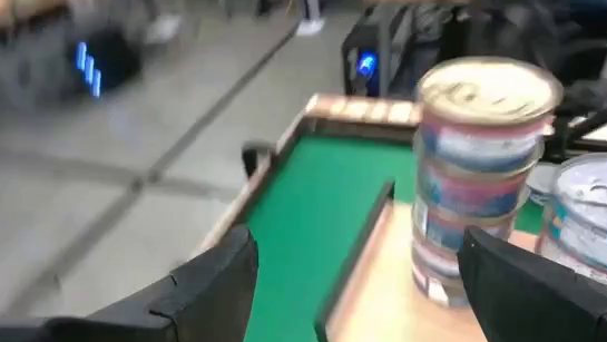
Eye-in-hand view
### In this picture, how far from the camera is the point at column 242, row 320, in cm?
Roughly 9.0 cm

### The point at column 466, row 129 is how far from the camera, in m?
Roughly 0.211 m

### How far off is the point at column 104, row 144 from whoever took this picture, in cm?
Roughly 288.0 cm

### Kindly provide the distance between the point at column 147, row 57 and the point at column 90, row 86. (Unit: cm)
Roughly 103.1 cm

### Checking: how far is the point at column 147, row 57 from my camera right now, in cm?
Roughly 426.9 cm

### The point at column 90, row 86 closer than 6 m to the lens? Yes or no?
Yes

